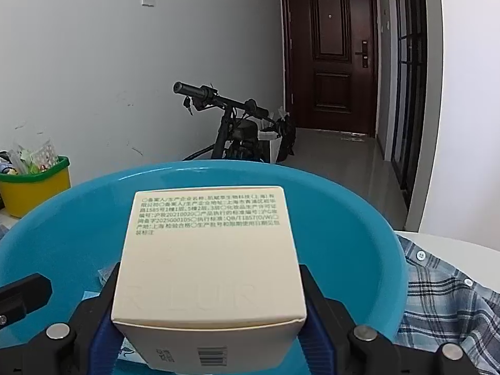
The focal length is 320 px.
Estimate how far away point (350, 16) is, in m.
3.133
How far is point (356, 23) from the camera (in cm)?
312.7
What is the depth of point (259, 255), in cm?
9.9
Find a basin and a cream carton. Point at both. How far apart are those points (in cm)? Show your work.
Basin: at (365, 256), depth ≈ 22.6 cm
Cream carton: at (210, 261), depth ≈ 9.8 cm
Difference across the image ≈ 12.8 cm
Depth difference = 22.6 - 9.8 = 12.8 cm
Distance = √(difference across the image² + depth difference²) = √(12.8² + 12.8²) = 18.1 cm
